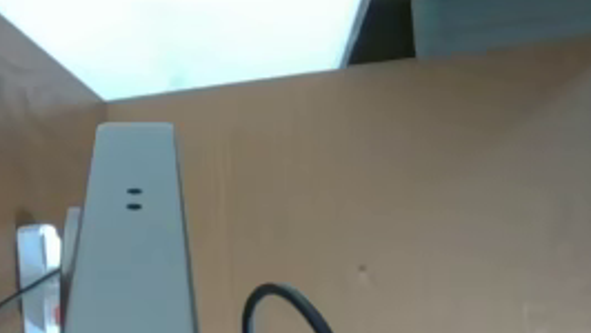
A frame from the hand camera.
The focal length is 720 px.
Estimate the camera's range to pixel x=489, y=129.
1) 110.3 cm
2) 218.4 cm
1) 110.3 cm
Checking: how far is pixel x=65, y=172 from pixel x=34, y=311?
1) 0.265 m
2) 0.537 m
1) 0.265 m
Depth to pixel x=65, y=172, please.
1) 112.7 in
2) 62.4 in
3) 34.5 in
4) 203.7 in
3) 34.5 in
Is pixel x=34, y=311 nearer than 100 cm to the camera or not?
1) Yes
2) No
1) Yes
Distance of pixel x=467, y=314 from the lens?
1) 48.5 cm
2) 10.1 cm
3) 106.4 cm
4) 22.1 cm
3) 106.4 cm
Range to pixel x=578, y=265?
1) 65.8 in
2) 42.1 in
2) 42.1 in
